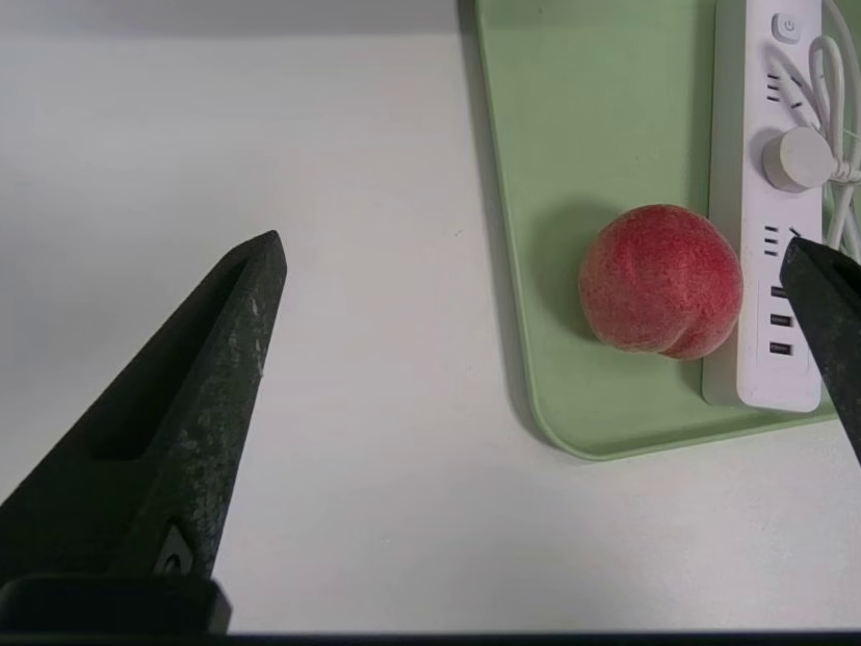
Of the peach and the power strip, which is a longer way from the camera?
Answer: the power strip
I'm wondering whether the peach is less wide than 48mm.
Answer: no
